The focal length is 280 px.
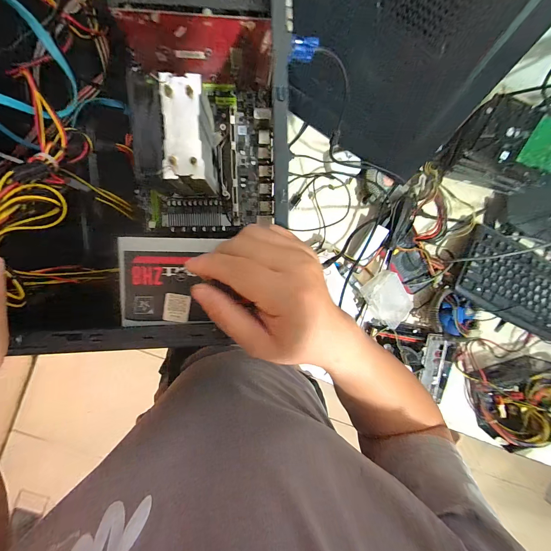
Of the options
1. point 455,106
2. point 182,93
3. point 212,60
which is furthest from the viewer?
point 455,106

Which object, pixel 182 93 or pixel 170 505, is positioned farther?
pixel 182 93

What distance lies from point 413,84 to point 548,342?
1.916ft

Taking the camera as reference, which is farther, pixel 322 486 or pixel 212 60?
pixel 212 60

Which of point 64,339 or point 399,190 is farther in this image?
point 399,190

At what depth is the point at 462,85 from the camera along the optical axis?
381 millimetres

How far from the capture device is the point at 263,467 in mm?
235

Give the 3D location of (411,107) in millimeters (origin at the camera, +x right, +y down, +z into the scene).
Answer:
(211, -260, 435)

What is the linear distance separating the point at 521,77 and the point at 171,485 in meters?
0.795

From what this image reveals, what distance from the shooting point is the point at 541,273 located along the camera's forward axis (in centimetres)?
56.1

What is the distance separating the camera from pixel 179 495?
22.0cm

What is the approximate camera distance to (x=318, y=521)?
0.201 metres

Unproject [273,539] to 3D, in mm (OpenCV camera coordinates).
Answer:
(-1, 178, 189)

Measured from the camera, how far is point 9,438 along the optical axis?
1.281 metres

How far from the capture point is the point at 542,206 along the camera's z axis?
1.839 feet

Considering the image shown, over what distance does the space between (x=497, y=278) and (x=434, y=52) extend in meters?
0.425

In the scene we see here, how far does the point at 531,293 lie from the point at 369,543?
0.594 m

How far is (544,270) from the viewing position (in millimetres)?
568

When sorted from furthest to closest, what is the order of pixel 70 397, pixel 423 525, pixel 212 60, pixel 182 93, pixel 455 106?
pixel 70 397, pixel 455 106, pixel 212 60, pixel 182 93, pixel 423 525

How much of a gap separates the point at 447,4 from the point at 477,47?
6.2 centimetres

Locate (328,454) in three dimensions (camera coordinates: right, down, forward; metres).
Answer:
(0.048, 0.161, 0.253)

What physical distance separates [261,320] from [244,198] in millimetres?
227

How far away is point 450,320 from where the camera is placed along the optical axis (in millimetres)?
569
